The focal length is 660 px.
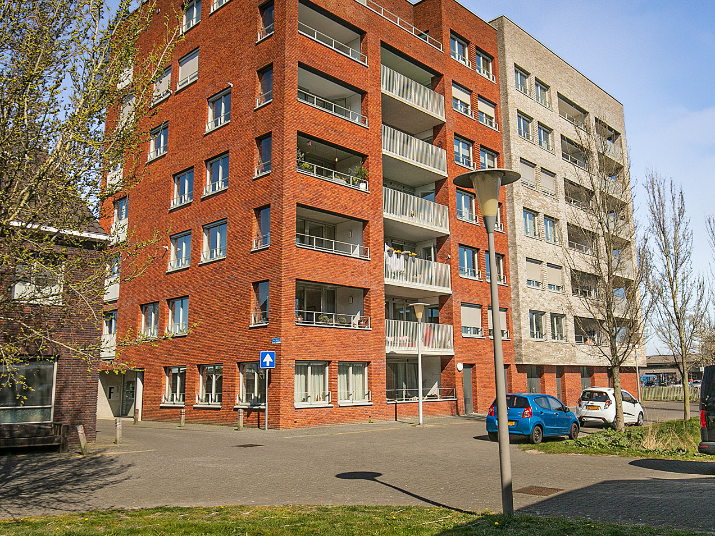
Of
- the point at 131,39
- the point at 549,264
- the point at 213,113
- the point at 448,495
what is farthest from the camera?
the point at 549,264

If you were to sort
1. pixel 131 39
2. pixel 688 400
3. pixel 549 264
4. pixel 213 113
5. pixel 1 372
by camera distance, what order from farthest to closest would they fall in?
pixel 549 264
pixel 213 113
pixel 688 400
pixel 1 372
pixel 131 39

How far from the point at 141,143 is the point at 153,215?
26.0 metres

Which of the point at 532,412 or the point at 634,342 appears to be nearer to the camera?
the point at 532,412

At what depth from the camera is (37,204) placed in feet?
24.6

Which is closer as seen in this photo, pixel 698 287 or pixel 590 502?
pixel 590 502

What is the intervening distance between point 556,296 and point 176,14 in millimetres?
34859

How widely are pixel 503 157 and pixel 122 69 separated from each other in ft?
109

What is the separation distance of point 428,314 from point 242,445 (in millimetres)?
15905

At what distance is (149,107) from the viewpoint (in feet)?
27.2

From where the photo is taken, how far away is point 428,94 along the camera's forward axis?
109ft

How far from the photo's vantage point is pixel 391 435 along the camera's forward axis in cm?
2173

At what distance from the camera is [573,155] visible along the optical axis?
4487cm

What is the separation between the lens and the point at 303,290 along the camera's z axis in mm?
26939

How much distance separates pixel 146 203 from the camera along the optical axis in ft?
111

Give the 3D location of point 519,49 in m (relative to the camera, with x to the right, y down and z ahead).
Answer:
(10.36, -13.92, 41.29)

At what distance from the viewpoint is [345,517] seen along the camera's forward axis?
26.1 feet

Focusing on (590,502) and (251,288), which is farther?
(251,288)

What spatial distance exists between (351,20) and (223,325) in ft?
48.4

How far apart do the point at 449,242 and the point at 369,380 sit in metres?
8.93

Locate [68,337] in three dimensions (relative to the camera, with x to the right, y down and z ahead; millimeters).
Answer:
(-7746, 1842, 18244)

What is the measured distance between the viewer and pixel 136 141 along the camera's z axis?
8004 millimetres

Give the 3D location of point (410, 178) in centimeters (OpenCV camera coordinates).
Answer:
(272, -459, 3349)
